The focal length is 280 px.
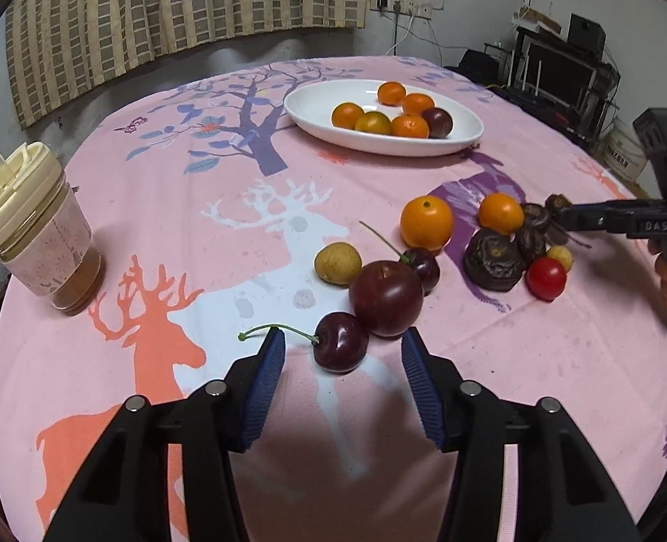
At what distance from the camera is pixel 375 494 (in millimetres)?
99

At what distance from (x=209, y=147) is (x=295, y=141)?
4.13 inches

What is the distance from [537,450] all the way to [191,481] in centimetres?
8.5

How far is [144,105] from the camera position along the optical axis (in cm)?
42.7

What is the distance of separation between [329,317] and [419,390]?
58 millimetres

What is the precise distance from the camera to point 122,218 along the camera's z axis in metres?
0.211

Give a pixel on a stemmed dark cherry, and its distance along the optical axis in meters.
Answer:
[340, 348], 0.127 meters

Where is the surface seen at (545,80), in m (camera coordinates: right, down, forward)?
(1.105, -0.997, 0.904)

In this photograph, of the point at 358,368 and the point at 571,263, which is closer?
the point at 358,368

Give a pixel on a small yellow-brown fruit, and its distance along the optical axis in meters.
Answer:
(337, 263), 0.162 meters

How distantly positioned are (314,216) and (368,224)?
0.041 m

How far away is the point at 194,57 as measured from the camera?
0.725 meters

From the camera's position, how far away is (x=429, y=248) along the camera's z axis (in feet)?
0.592

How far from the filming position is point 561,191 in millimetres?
256

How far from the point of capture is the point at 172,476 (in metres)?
0.096

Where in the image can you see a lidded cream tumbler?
(38,233)

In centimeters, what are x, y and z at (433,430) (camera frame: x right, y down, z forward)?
(2.9, 4.8, 7.0)

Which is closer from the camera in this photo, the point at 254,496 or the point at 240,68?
the point at 254,496

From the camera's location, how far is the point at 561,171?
0.287 meters

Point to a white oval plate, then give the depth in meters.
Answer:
(466, 139), 0.242 meters

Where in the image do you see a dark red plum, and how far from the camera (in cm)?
(386,299), 13.2 cm

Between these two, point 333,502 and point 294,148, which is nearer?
point 333,502
